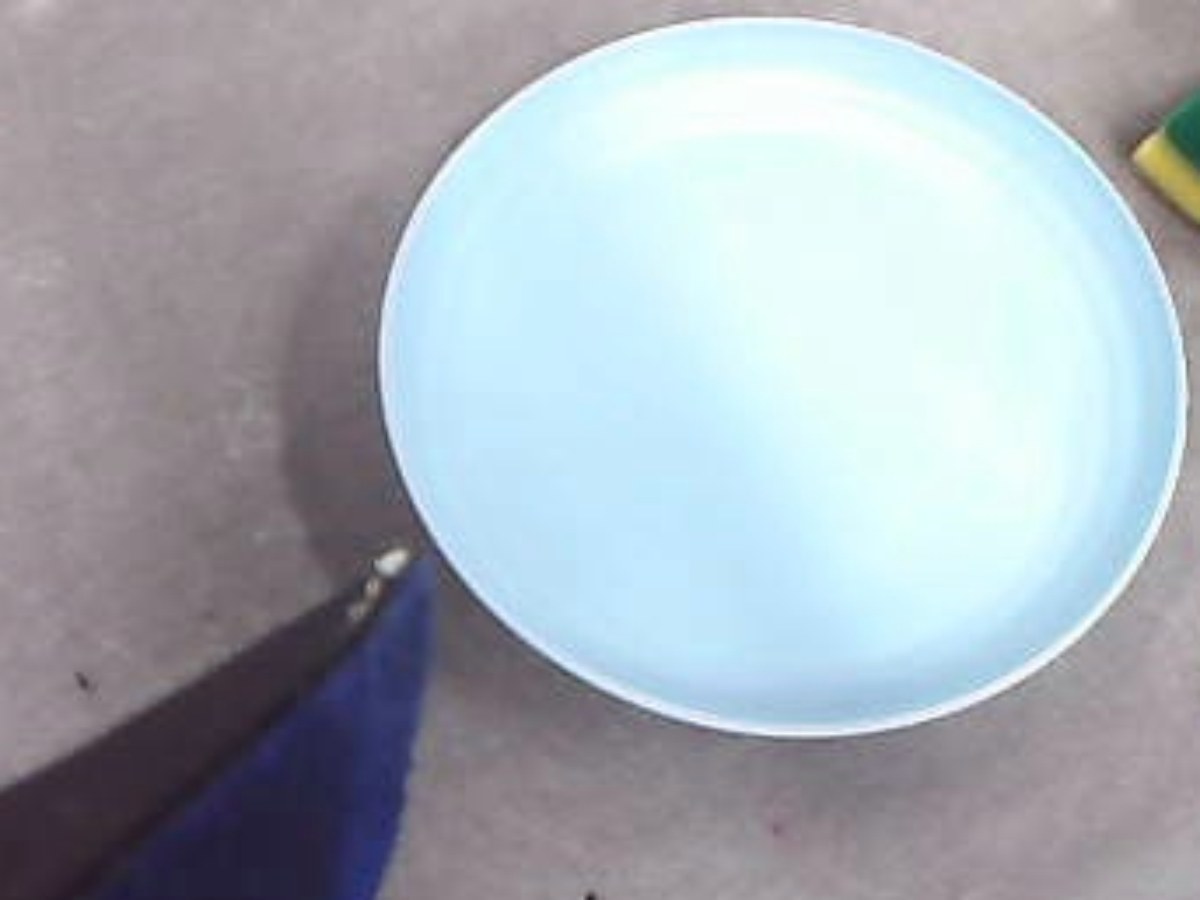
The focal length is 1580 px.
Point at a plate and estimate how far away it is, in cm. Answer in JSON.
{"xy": [781, 348], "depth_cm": 42.2}
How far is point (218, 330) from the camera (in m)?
0.41
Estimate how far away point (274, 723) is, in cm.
9.9
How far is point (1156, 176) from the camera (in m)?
0.47
